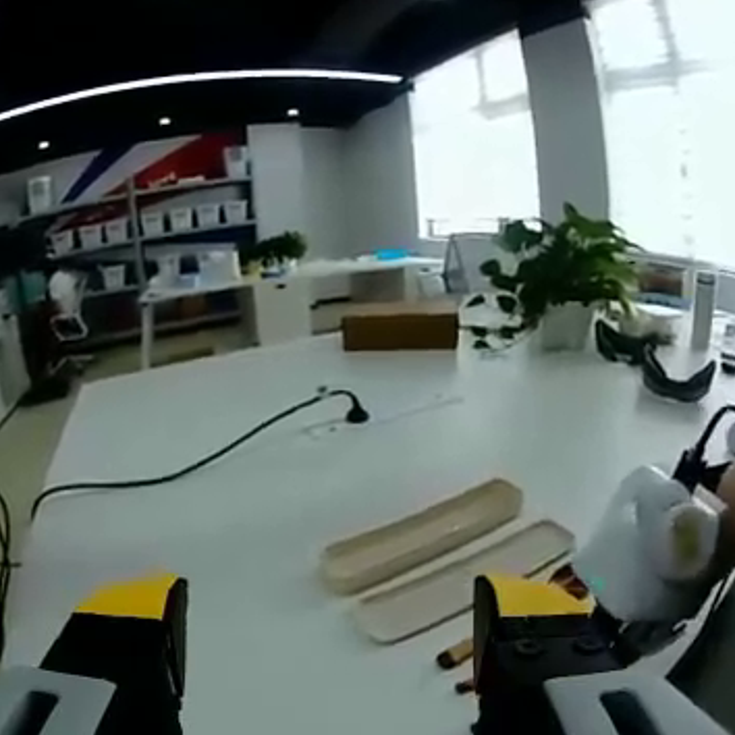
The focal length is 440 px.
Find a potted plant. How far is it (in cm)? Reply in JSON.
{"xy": [576, 268], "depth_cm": 96.0}
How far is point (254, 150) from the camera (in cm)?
537.5
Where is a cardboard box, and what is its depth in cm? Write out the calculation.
Location: (395, 322)
Edge pixels: (341, 324), (457, 324)
Apparent size = 457 - 341 = 116 px
Physical size ≈ 30.1 cm
Distance from the camera = focal length · physical size / apparent size = 440 · 30.1 / 116 = 114.2 cm
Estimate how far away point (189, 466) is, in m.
0.629
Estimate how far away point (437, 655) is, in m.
0.300
